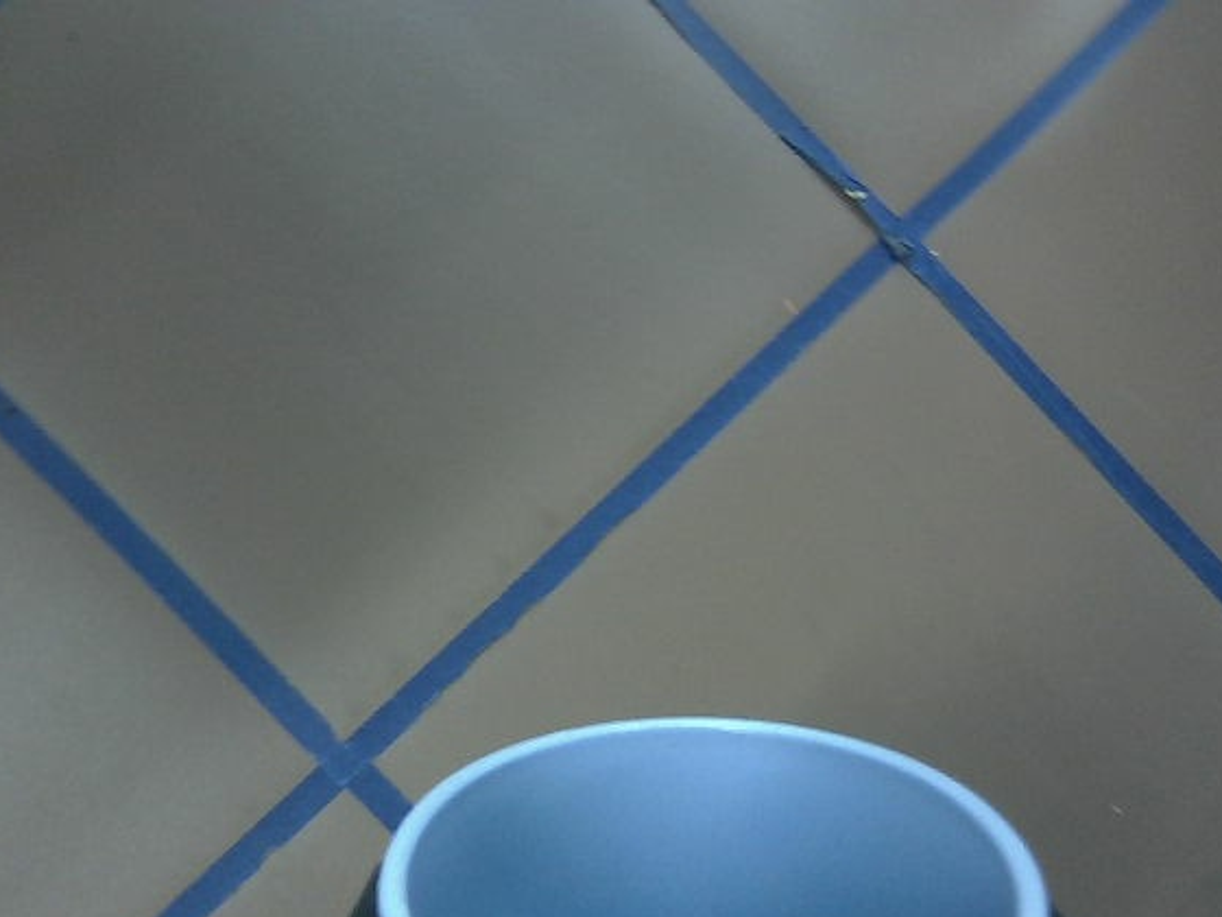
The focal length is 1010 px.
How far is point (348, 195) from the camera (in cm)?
31.0
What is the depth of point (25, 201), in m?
0.30
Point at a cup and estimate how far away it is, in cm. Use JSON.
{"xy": [681, 883], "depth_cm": 16.3}
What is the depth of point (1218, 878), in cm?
32.2
